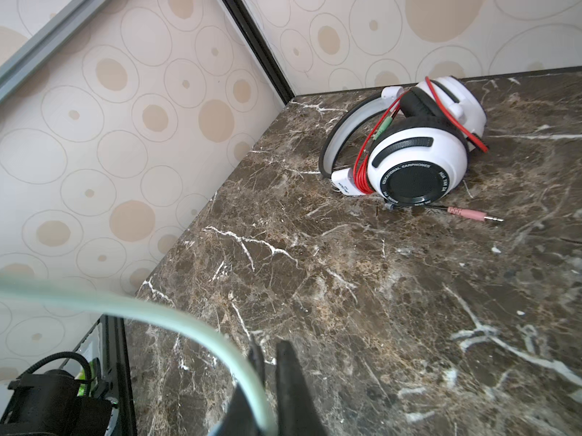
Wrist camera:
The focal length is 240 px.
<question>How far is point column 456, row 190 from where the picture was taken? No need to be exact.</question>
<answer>31 cm.</answer>
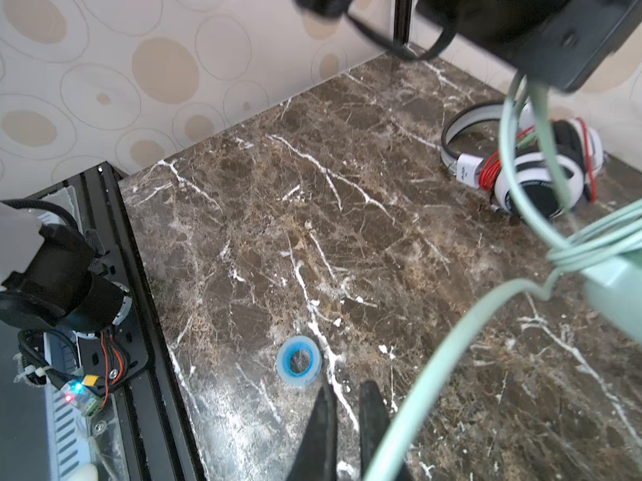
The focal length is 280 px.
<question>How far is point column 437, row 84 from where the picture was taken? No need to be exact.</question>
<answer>57 cm.</answer>
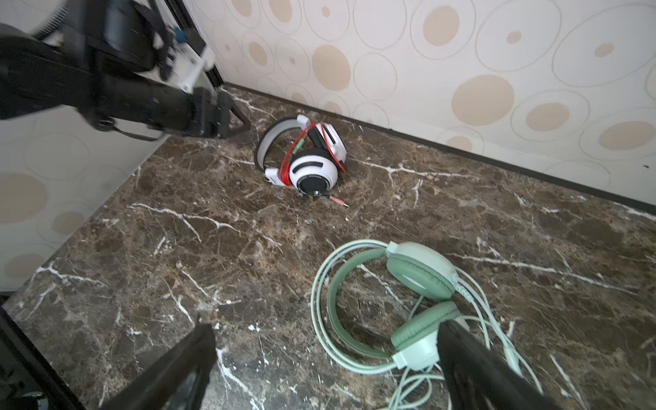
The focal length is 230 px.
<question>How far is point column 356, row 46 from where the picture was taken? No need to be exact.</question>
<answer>49 cm.</answer>
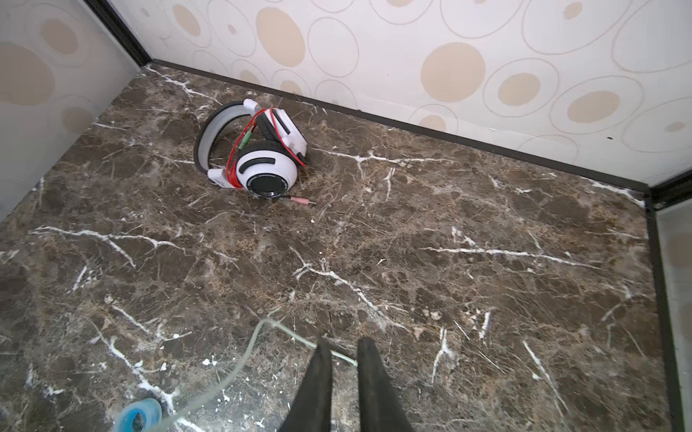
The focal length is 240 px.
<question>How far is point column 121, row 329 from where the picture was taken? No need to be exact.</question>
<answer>38 cm.</answer>
